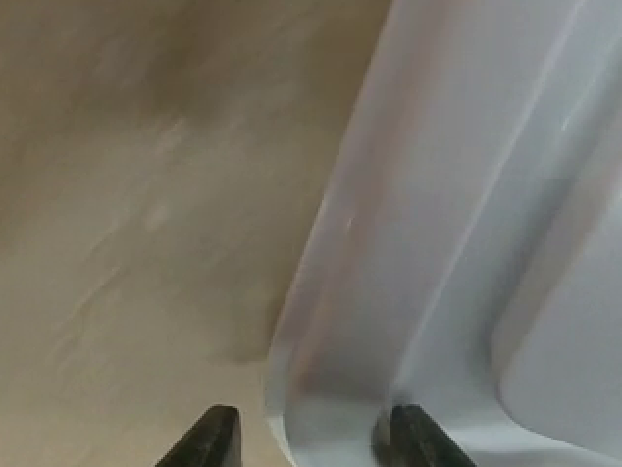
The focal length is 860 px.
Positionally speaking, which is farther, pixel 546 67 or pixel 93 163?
pixel 93 163

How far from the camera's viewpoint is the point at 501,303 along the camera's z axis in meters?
0.147

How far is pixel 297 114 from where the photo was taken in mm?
132

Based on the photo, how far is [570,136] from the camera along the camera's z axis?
129 millimetres

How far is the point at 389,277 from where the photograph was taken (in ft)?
0.463

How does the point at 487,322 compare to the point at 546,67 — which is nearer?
the point at 546,67

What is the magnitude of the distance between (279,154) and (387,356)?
0.040 m

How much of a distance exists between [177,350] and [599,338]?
7.7 cm

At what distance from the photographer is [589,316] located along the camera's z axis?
0.146 m

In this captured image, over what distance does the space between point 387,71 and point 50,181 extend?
0.060 metres

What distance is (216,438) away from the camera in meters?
0.119

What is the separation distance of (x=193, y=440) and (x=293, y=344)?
0.120ft

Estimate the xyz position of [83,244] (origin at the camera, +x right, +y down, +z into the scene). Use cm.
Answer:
(-4.0, 0.2, 15.1)

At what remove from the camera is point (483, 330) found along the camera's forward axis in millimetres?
150

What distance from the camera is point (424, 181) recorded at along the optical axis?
5.28 inches

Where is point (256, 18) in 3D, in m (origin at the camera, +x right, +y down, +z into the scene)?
(-0.008, -0.030, 0.125)

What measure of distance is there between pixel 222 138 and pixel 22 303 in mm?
55

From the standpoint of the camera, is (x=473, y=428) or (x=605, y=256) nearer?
(x=605, y=256)

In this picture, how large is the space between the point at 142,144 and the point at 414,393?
0.214 feet

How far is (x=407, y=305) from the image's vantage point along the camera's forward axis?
0.472ft

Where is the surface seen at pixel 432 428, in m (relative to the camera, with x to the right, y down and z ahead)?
(0.018, 0.029, 0.126)
